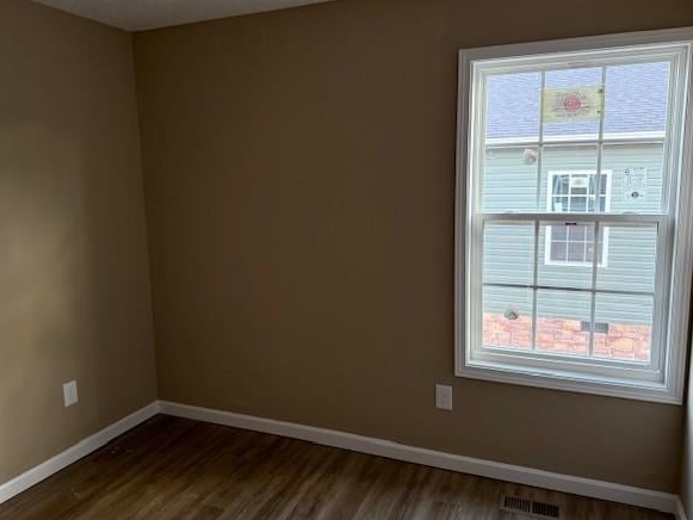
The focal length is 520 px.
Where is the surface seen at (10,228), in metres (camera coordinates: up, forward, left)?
(0.15, 2.41, 1.57)

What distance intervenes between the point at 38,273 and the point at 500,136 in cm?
234

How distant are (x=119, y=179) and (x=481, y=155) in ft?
6.63

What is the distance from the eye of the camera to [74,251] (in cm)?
275

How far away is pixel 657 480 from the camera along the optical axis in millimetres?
2274

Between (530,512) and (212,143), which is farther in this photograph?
(212,143)

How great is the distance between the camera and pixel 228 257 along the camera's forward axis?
2999 millimetres

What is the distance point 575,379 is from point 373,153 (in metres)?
1.41

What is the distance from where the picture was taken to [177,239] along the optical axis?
10.2 feet

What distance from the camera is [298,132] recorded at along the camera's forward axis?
2.71m

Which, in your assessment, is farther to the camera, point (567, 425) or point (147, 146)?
point (147, 146)

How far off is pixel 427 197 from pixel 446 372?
876 millimetres

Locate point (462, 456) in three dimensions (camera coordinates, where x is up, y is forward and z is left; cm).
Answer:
(-99, 261, -58)

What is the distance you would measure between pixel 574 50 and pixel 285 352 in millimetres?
2067

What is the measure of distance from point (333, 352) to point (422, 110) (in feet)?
4.40

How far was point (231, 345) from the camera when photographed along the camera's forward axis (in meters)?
3.08

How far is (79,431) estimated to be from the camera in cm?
281

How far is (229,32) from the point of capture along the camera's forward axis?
2.78 metres

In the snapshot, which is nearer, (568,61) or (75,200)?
(568,61)

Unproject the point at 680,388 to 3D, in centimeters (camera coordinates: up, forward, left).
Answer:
(-53, 217, -139)

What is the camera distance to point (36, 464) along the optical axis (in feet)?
8.44
